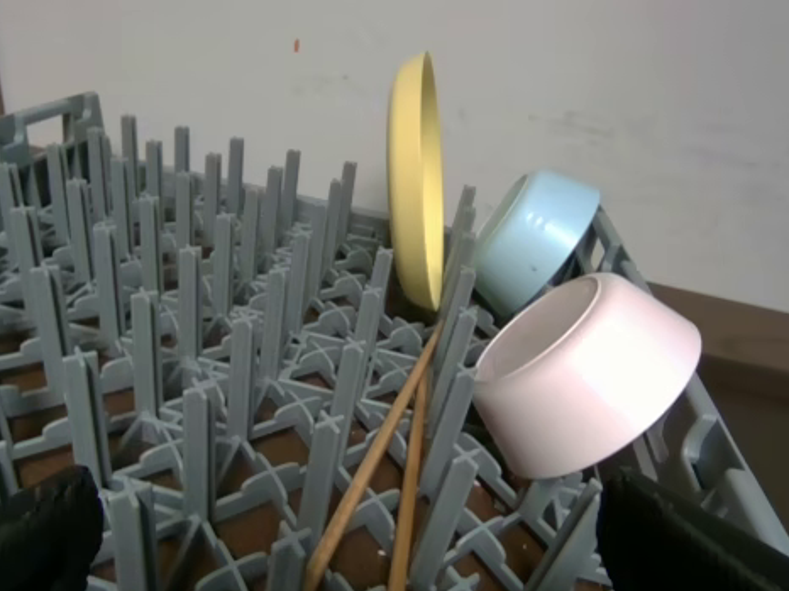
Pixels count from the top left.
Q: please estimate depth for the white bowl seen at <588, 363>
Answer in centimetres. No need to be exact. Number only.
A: 24
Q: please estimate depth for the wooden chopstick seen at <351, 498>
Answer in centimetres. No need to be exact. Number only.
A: 26
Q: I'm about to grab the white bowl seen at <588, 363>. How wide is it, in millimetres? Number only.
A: 102
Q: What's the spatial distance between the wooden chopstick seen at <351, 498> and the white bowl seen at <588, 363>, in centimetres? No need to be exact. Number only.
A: 12
